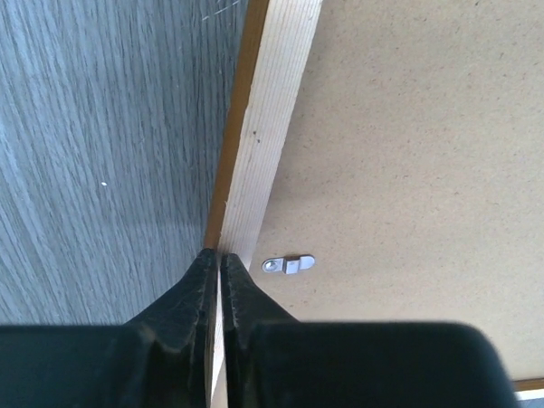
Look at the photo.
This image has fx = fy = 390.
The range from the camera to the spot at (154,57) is 4.6 inches.
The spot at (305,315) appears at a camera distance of 8.0 inches.
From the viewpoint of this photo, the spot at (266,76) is 4.4 inches away.
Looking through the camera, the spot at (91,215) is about 5.6 inches away.
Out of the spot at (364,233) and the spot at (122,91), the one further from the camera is the spot at (364,233).
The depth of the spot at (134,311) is 7.0 inches.
